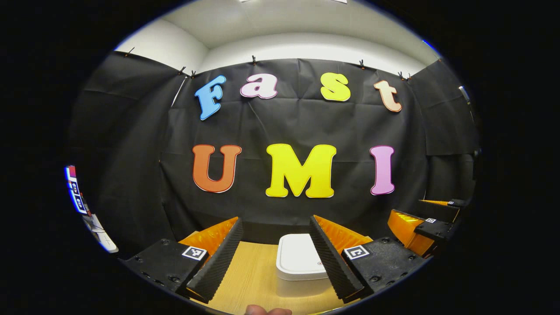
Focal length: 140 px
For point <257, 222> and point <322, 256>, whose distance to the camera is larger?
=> point <257, 222>
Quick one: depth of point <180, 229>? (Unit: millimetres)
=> 618 mm
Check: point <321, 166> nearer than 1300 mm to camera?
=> yes
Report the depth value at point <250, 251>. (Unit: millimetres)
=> 528 mm
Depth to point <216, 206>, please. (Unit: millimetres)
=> 631 mm
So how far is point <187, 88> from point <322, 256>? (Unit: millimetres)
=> 1155 mm
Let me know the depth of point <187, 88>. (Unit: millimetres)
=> 712 mm
